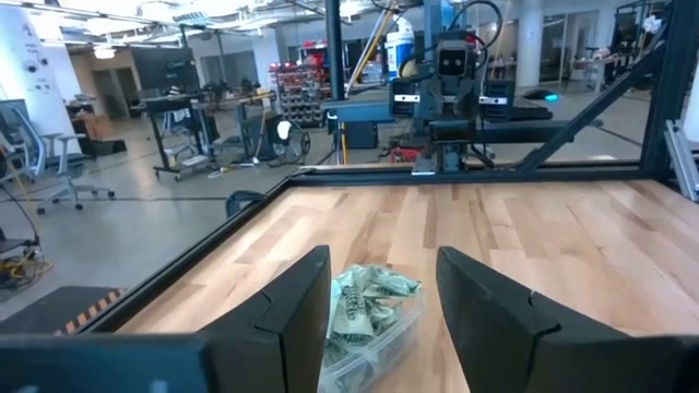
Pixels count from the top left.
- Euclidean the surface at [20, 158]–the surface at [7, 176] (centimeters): 19
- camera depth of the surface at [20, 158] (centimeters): 318
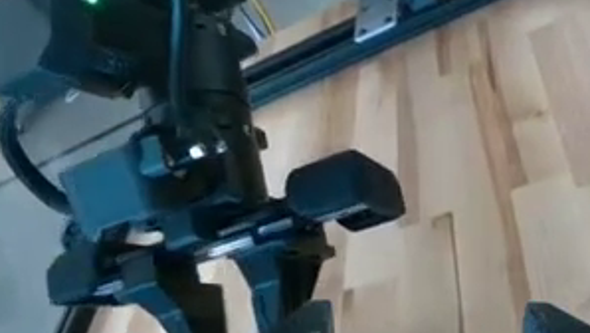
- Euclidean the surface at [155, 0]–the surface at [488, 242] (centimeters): 25
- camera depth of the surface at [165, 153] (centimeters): 27
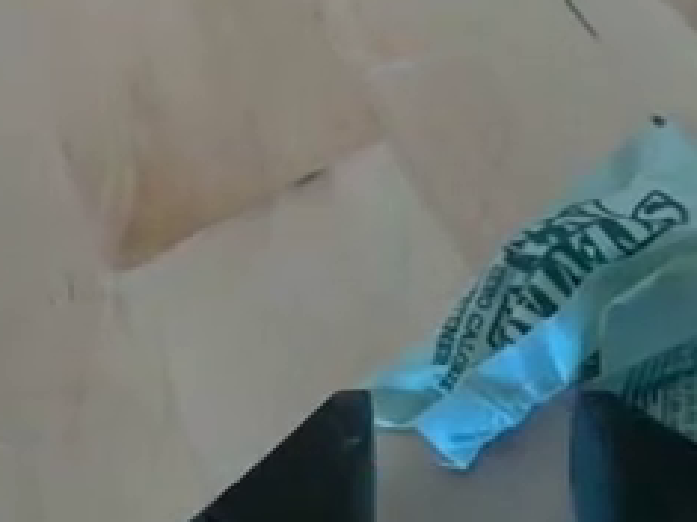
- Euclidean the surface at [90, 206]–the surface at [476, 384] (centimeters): 7
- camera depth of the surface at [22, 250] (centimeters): 14
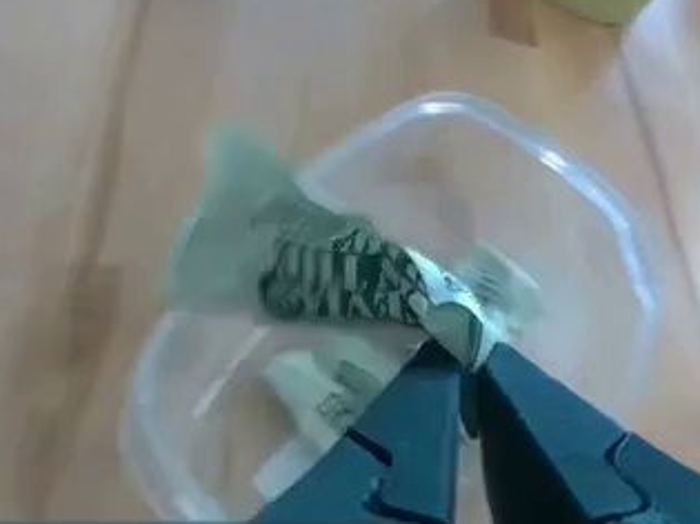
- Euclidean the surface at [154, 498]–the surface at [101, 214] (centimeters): 8
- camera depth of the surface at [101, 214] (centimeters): 21
